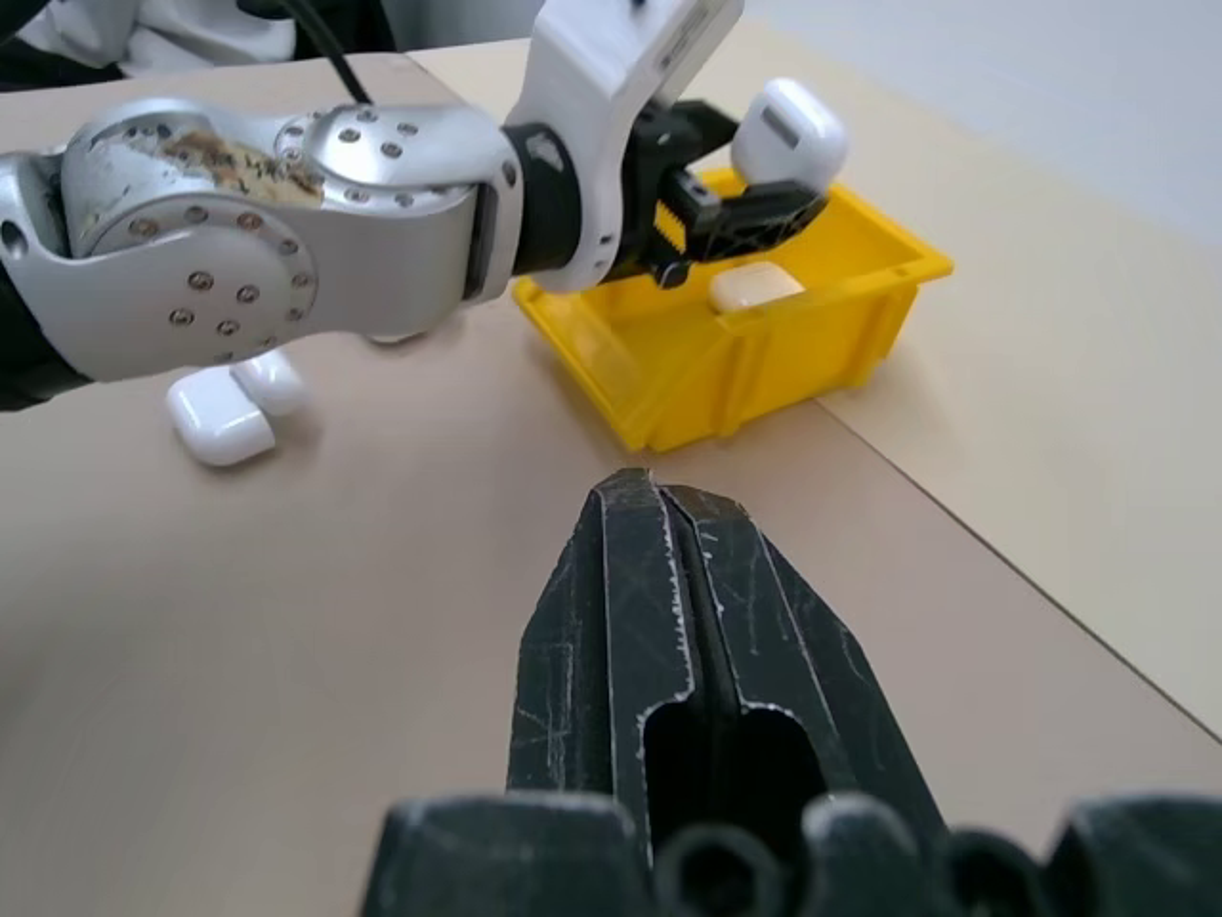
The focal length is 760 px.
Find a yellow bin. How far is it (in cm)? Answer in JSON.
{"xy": [676, 373], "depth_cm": 30.0}
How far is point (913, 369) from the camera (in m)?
0.404
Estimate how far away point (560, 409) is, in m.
0.352
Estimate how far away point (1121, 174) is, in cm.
57.6
